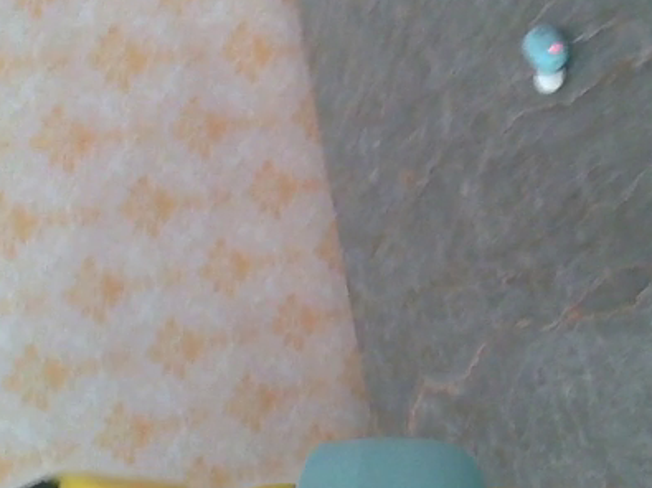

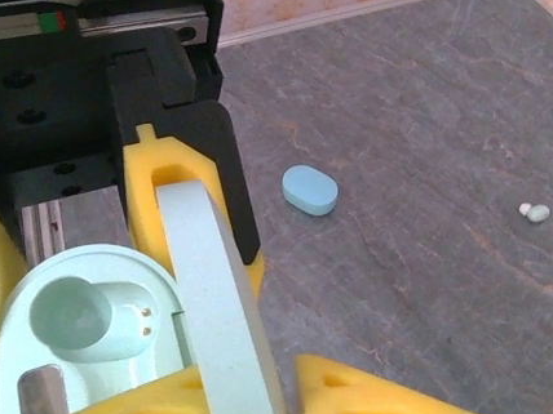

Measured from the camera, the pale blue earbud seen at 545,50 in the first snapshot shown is 273 mm away.
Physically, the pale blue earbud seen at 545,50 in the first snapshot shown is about 28 mm in length.
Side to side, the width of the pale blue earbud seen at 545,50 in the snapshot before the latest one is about 17 mm.
